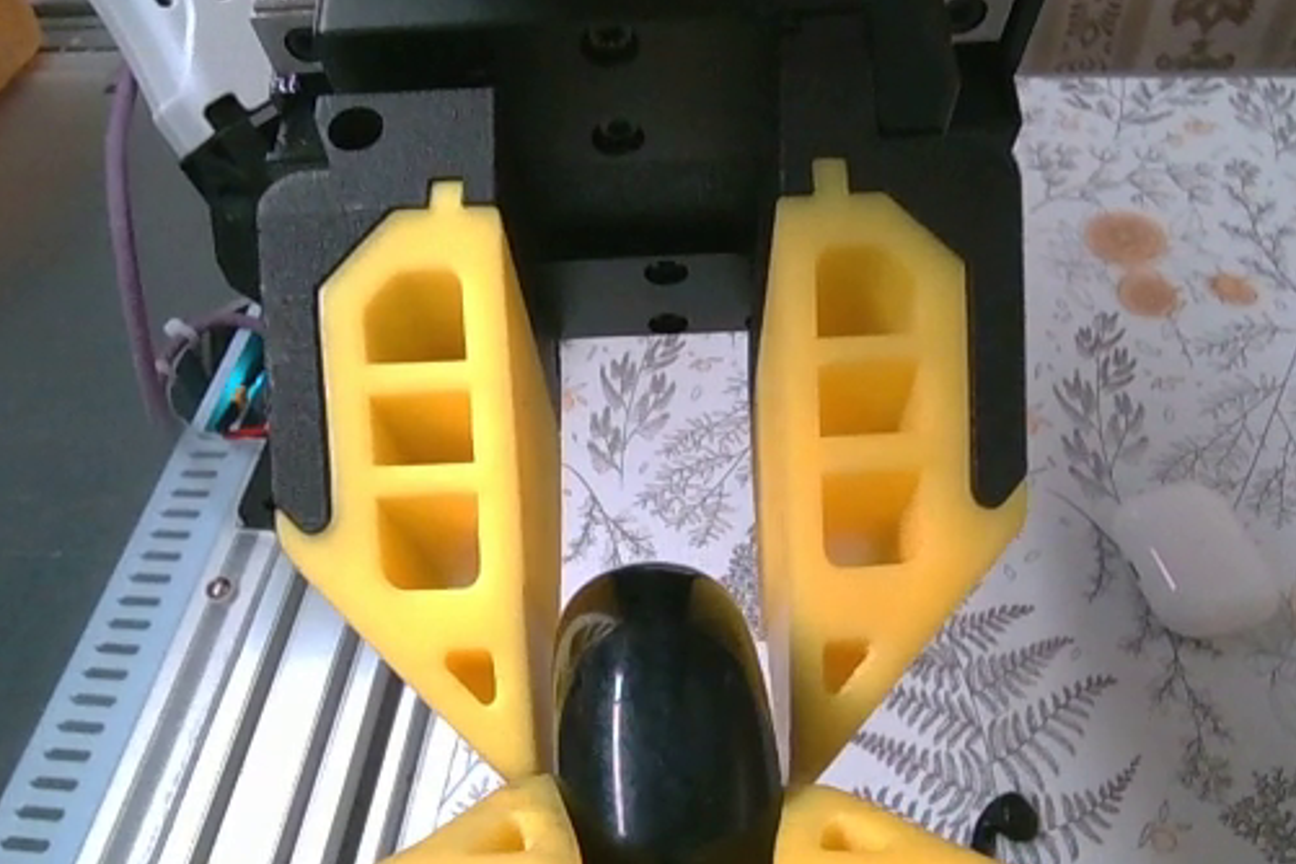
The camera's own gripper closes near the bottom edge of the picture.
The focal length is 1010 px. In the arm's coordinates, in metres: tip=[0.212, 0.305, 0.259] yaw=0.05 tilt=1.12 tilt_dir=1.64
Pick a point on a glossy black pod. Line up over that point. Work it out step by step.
Glossy black pod: pixel (668, 772)
Where the gripper would land: (674, 844)
Gap right in the picture ≈ 0.000 m
Gap up in the picture ≈ 0.001 m
Picture right, in the arm's axes = (cos(yaw), sin(yaw)) = (cos(0.05), sin(0.05)) = (0.999, 0.050)
Picture up, in the arm's axes = (-sin(yaw), cos(yaw)) = (-0.050, 0.999)
Move = gap right × picture right + gap up × picture up = 0.000 × (0.999, 0.050) + 0.001 × (-0.050, 0.999) = (0.000, 0.001) m
Goal = tip + move = (0.212, 0.305) + (0.000, 0.001) = (0.212, 0.306) m
Distance to move = √(0.000² + 0.001²) = 0.001 m
Lined up before the move (within 0.02 m)? 0.001 < 0.02, so yes
